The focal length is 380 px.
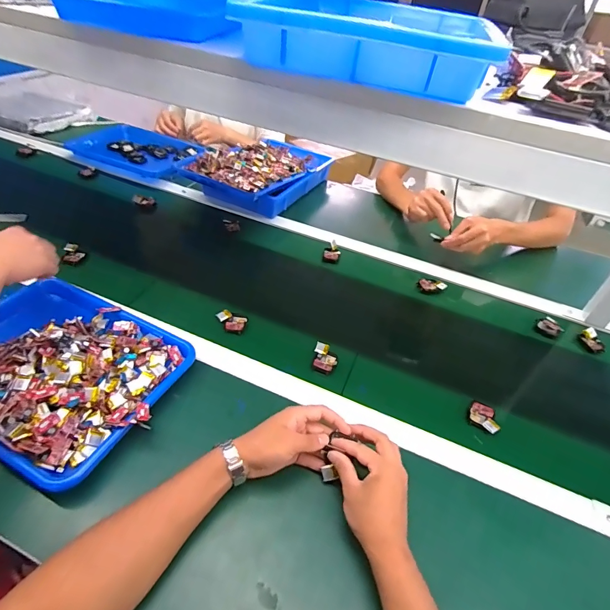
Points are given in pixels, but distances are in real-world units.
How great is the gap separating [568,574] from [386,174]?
92.0 centimetres

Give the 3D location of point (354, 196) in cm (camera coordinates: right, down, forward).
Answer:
(14.5, -32.1, 112.2)

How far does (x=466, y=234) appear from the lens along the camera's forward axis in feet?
2.651

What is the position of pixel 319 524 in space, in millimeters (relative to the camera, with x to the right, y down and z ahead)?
(17, 257, 447)

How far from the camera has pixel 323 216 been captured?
112.3cm

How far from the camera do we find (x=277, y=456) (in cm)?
43.9

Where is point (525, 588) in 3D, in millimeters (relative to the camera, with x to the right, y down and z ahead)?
(248, 319, 429)

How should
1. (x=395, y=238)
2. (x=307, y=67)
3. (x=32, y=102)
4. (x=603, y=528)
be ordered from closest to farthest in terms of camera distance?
1. (x=307, y=67)
2. (x=603, y=528)
3. (x=395, y=238)
4. (x=32, y=102)

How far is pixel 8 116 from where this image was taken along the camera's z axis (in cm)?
118.9

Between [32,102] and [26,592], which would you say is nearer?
[26,592]

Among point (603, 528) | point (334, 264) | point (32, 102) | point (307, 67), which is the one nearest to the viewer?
point (307, 67)

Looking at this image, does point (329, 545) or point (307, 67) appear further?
point (329, 545)

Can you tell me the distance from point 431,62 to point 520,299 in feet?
2.164

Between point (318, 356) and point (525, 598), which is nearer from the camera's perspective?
point (525, 598)

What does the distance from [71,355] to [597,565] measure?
0.692 m

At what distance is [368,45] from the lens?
0.970 feet

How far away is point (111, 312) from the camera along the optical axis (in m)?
0.615

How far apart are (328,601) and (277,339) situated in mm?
359

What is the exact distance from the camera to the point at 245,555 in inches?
16.44

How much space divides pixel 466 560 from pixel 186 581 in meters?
0.328

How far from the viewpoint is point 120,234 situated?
88.8 cm

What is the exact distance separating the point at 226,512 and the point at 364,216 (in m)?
0.851

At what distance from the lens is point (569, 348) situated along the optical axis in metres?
0.808
